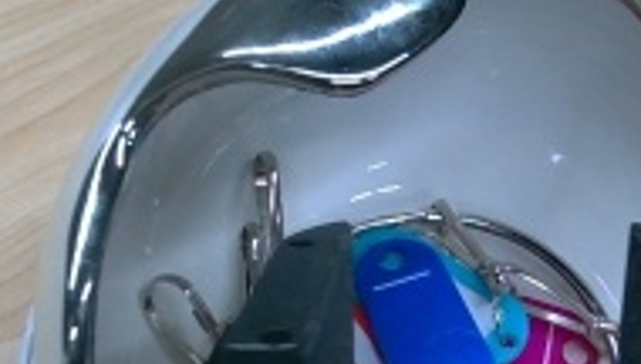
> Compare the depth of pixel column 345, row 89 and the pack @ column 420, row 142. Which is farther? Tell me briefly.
I can't see the pack here.
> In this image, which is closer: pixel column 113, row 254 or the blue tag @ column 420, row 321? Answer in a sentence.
Of pixel column 113, row 254 and the blue tag @ column 420, row 321, the camera is closer to pixel column 113, row 254.
